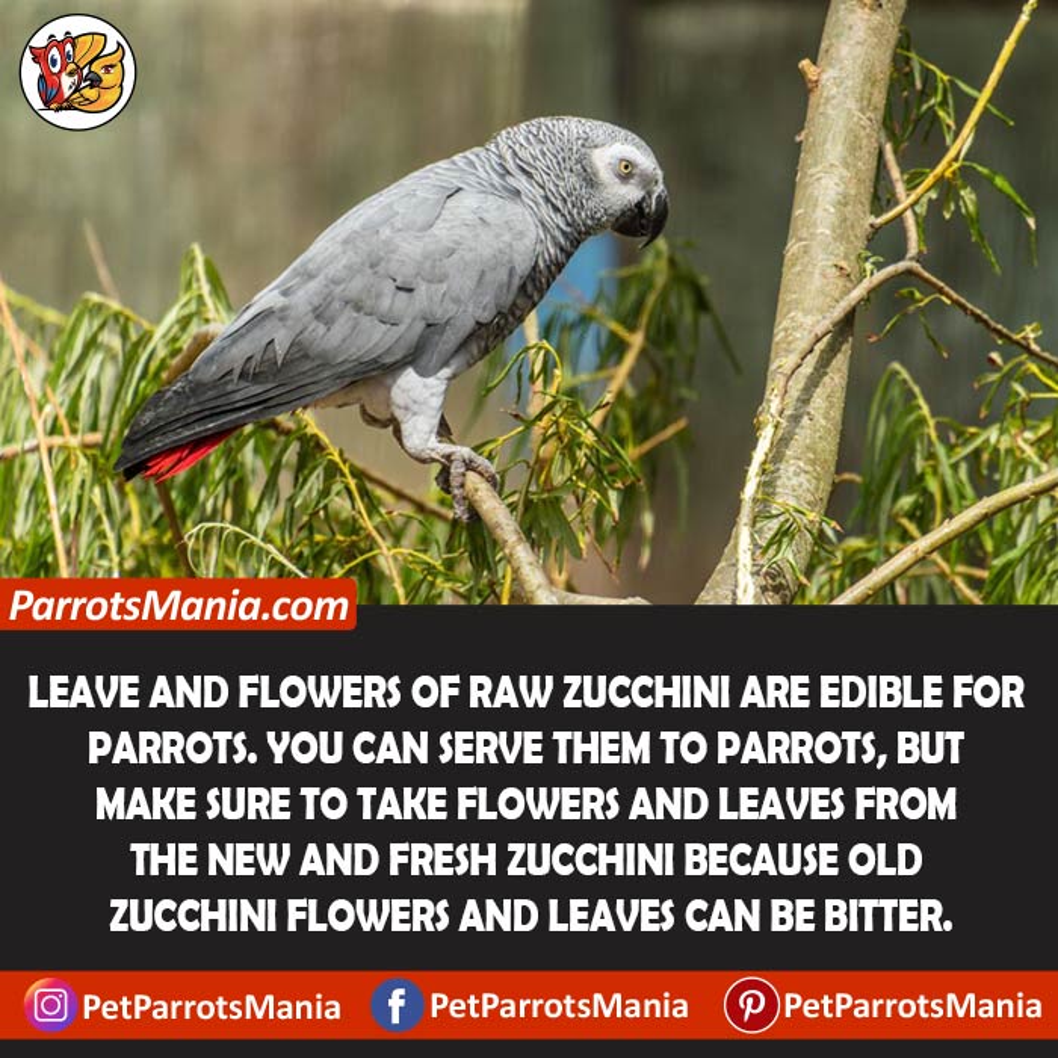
Check the length of the african grey parrot at (411, 295).
Best guess, 0.310 metres.

From where this photo was taken, how far away is the african grey parrot at (411, 295)?
The depth is 0.996 metres.

